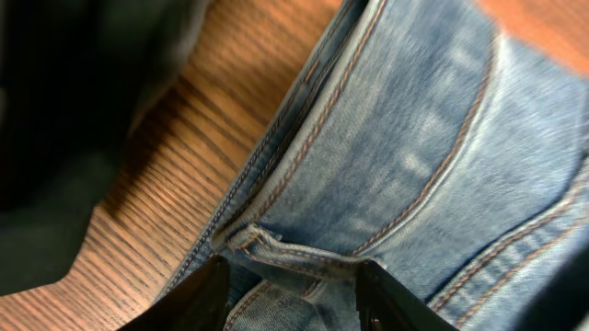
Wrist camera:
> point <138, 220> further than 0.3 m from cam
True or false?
false
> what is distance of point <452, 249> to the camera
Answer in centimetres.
about 13.3 cm
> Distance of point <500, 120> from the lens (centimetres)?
about 13.6 cm
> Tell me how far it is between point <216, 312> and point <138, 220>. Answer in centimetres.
about 6.8 cm
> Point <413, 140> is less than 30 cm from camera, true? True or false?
true
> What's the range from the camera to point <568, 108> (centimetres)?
about 13.8 cm
